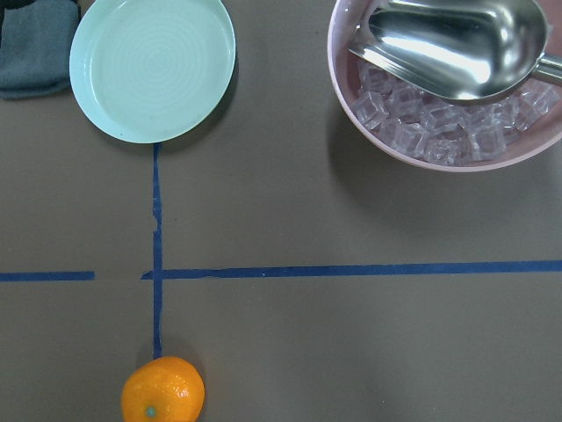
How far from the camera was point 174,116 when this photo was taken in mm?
433

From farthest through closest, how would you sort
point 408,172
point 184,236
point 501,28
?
point 184,236 > point 408,172 > point 501,28

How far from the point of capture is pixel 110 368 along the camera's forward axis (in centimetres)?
42.9

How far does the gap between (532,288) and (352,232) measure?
0.556 feet

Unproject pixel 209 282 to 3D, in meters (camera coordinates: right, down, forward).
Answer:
(-0.075, 0.075, 0.418)

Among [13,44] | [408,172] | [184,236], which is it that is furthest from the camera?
[13,44]

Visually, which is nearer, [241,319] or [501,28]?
[501,28]

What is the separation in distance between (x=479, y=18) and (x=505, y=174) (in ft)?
0.47

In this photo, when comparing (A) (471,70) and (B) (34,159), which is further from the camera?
(B) (34,159)

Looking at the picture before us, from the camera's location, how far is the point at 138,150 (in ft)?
1.45

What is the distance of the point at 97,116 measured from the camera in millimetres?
440

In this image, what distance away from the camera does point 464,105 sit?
1.021ft

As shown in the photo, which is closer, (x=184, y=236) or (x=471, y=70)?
(x=471, y=70)

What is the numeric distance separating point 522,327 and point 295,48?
347 millimetres

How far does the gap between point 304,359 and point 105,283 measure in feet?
0.74

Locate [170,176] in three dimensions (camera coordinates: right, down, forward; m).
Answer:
(-0.119, -0.036, 0.434)

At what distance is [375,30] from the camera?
0.35 meters

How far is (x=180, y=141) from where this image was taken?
1.426 feet

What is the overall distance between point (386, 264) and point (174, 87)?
0.29 metres

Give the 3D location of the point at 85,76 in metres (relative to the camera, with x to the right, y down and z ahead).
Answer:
(-0.216, -0.146, 0.447)

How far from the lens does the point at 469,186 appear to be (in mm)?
385

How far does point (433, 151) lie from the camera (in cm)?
34.3

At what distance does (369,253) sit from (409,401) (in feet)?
0.47
